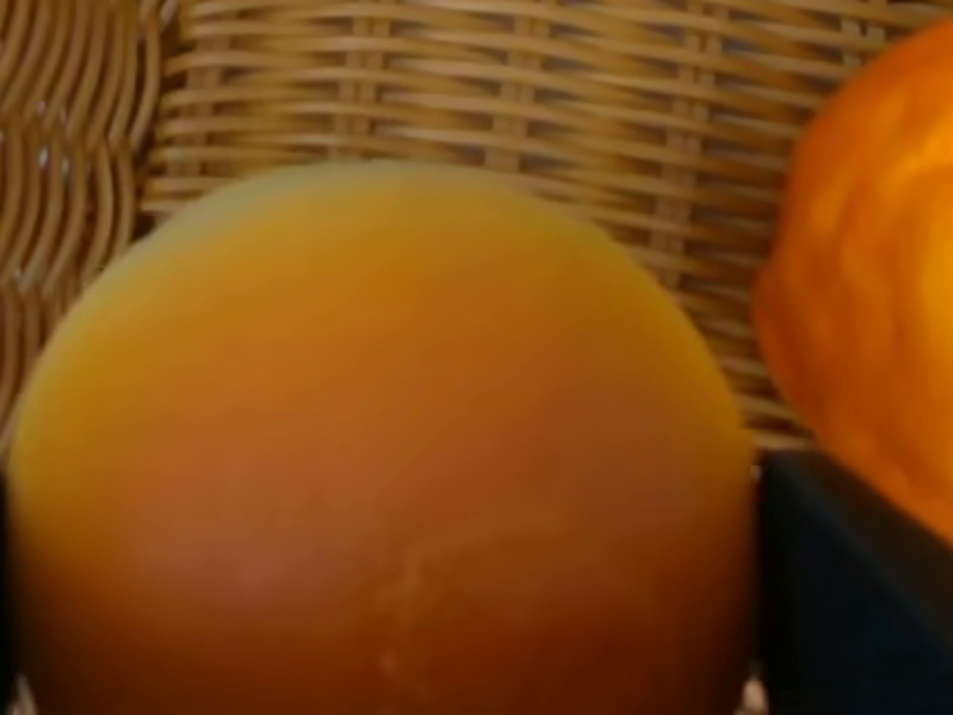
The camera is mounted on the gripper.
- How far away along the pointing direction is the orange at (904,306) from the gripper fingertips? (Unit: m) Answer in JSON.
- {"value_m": 0.073}
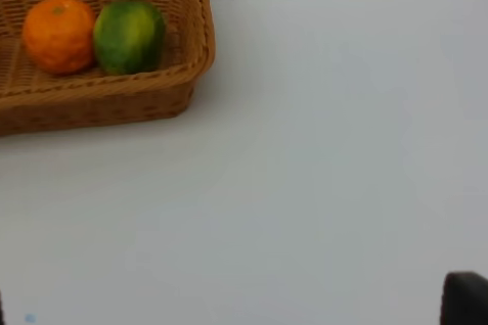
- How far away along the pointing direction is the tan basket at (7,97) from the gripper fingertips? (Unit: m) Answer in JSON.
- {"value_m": 0.384}
